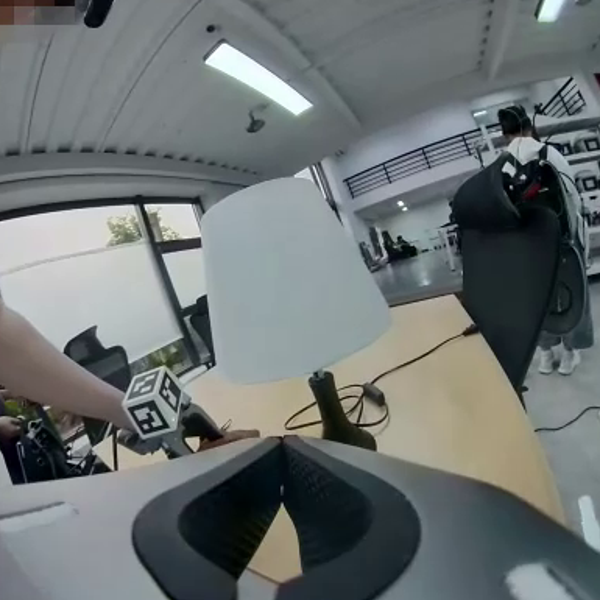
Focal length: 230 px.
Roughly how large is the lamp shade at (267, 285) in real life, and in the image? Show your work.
True span ≈ 15.1 cm
Opposite edges: (211, 314), (353, 243)
Span in pixels = √((353 - 211)² + (314 - 243)²) = 159 px
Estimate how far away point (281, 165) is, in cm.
349.2
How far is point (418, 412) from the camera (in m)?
0.337
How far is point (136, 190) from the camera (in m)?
2.277
